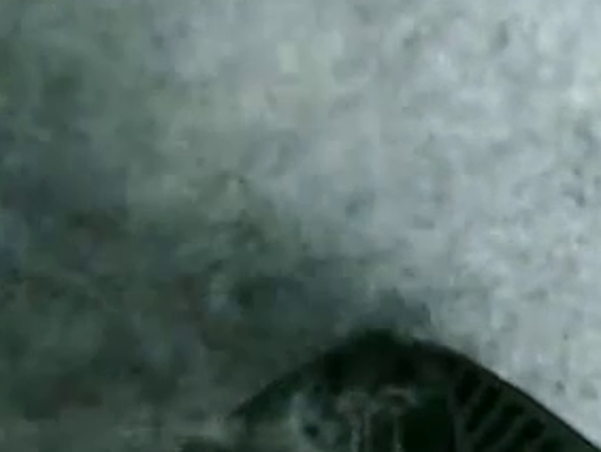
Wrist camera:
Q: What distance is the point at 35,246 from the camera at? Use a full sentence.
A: From where the picture was taken, the point at 35,246 is about 0.122m away.
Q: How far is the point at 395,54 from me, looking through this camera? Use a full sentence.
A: The picture puts the point at 395,54 at a depth of 0.111m.
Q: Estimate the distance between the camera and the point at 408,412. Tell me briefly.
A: The point at 408,412 sits 0.108m from the camera.
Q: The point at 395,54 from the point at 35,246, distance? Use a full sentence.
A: The Euclidean distance from the point at 395,54 to the point at 35,246 measures 0.048m.
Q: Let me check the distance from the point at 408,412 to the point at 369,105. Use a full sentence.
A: The segment joining the point at 408,412 and the point at 369,105 has a length of 0.035m.
